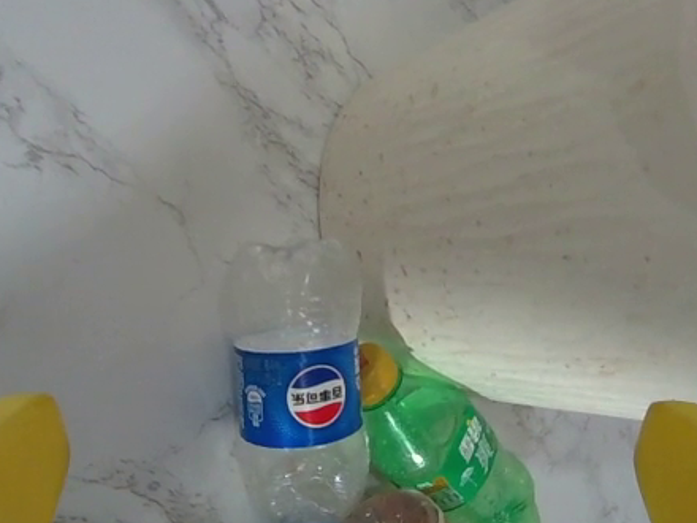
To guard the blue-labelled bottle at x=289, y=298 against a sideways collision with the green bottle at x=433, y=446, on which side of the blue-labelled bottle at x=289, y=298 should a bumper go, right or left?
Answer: right
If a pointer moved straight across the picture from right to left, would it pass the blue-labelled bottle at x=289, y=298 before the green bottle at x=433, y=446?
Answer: no
